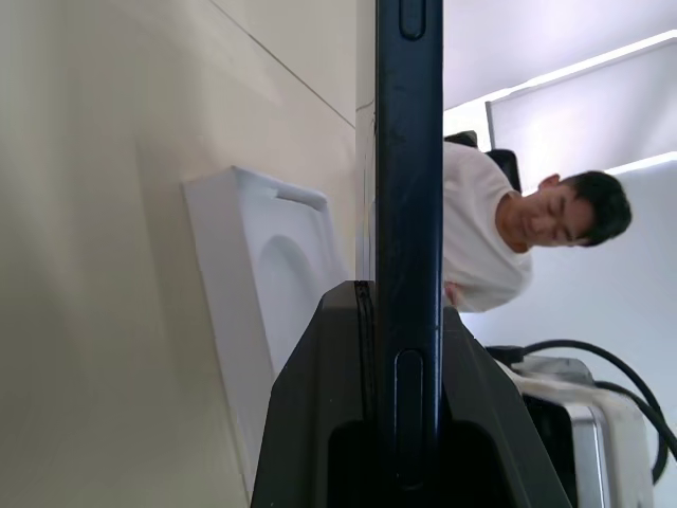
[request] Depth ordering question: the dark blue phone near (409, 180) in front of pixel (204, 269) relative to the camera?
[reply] yes
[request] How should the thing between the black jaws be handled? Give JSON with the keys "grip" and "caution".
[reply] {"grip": "hold it gently but firmly across its flat faces", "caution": "avoid squeezing hard or dropping it, since it may scratch or crack"}
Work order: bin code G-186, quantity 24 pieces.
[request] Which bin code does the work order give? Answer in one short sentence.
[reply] The work order gives bin code G-186.
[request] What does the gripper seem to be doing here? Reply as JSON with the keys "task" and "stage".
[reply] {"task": "moving a slim dark object, likely a phone, near an open white tray or box", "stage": "the object appears to be held between the jaws"}
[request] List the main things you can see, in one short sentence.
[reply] I can see a slim dark blue object between black gripper jaws, a white tray-like box, a person in a white shirt, some white equipment and black cables.
